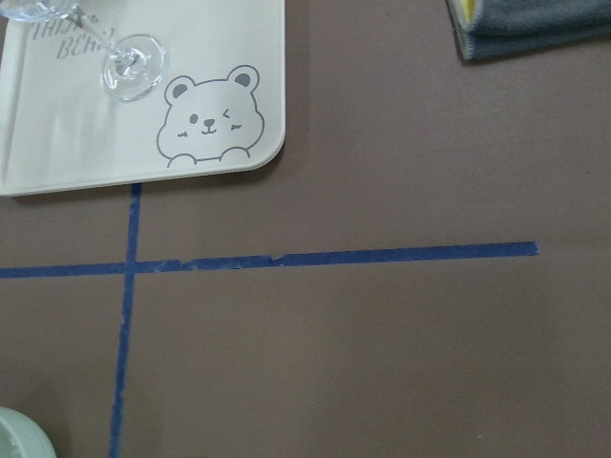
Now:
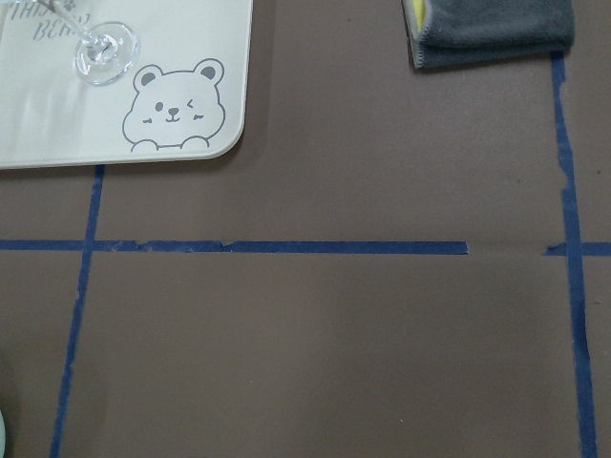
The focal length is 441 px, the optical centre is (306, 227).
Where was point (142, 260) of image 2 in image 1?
[188, 280]
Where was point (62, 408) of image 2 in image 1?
[115, 440]
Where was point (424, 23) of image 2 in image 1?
[474, 11]
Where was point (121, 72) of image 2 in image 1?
[151, 86]
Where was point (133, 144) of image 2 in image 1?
[169, 159]
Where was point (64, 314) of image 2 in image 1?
[110, 340]
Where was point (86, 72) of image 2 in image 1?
[114, 88]
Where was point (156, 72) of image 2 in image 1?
[187, 83]
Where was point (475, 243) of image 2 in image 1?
[546, 242]
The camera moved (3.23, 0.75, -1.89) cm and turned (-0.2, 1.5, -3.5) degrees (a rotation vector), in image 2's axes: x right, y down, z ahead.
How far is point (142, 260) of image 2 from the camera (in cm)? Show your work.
In image 1: (188, 280)
Lens distortion: small
With the camera's turn undone = (188, 280) rotated by (0.2, -1.5, 3.5) degrees = (173, 271)
Parallax in x = 173 − 142 = 31 px
Pixels from centre = 173 − 306 = -133 px
Depth = (focal length × move right − pixels from centre × move ahead) / parallax = (441 × 3.23 − (-133) × (-1.89)) / 31 = (1424.43 − 251.37) / 31 = 1173.06 / 31 = 37.8 cm
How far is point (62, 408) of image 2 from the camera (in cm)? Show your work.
In image 1: (115, 440)
Lens distortion: small
With the camera's turn undone = (115, 440) rotated by (0.2, -1.5, 3.5) degrees = (89, 428)
Parallax in x = 89 − 62 = 27 px
Pixels from centre = 89 − 306 = -217 px
Depth = (focal length × move right − pixels from centre × move ahead) / parallax = (441 × 3.23 − (-217) × (-1.89)) / 27 = (1424.43 − 410.13) / 27 = 1014.3 / 27 = 37.6 cm
